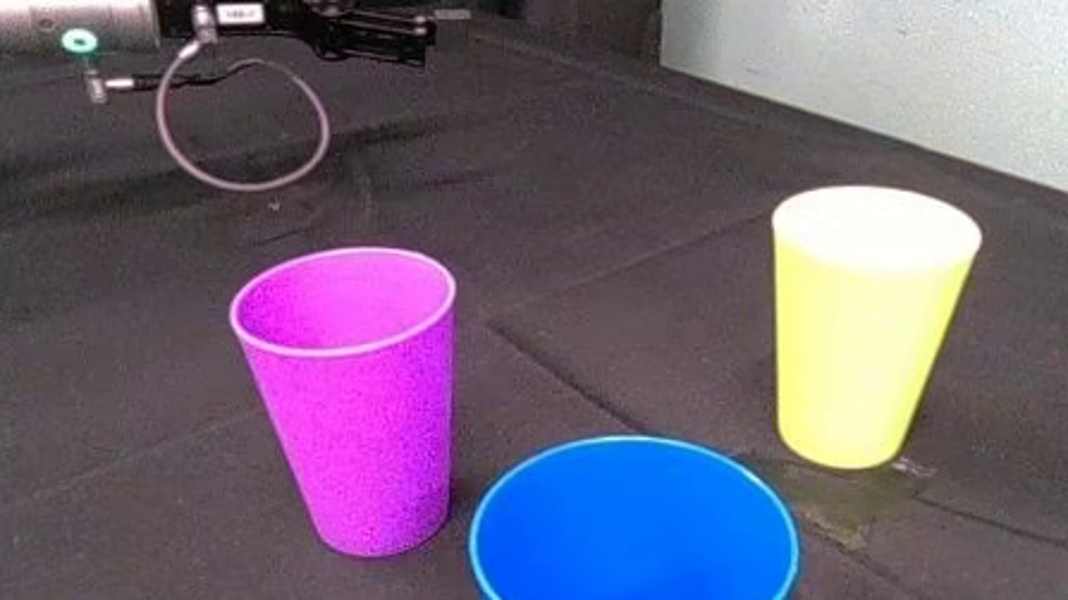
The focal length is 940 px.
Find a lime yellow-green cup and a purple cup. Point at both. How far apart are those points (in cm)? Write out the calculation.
Lime yellow-green cup: pixel (873, 259), depth ≈ 27.8 cm
Purple cup: pixel (299, 323), depth ≈ 29.3 cm
Offset in the image plane ≈ 17.5 cm
Depth offset = 29.3 - 27.8 = 1.5 cm
Total distance = √(offset in the image plane² + depth offset²) = √(17.5² + 1.5²) = 17.6 cm
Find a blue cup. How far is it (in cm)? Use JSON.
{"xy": [634, 558], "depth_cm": 22.5}
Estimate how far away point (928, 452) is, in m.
0.33
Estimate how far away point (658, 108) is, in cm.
65.7
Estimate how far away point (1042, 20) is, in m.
0.75
